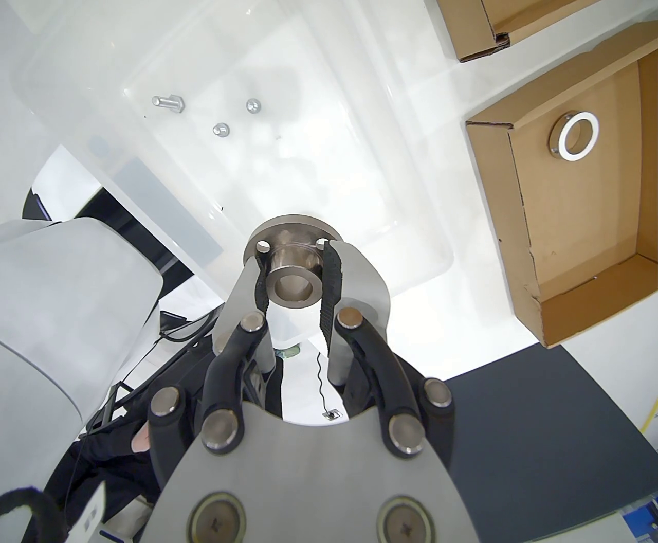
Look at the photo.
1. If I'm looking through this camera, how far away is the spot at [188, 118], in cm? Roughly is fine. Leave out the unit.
23
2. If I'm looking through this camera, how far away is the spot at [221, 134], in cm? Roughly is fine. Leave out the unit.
24
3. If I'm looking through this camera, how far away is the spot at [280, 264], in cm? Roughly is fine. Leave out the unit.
12
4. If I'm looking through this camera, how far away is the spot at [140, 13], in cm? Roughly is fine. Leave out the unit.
19
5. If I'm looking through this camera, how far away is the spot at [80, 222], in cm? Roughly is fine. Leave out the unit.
31
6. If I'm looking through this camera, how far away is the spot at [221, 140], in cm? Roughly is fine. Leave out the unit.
24
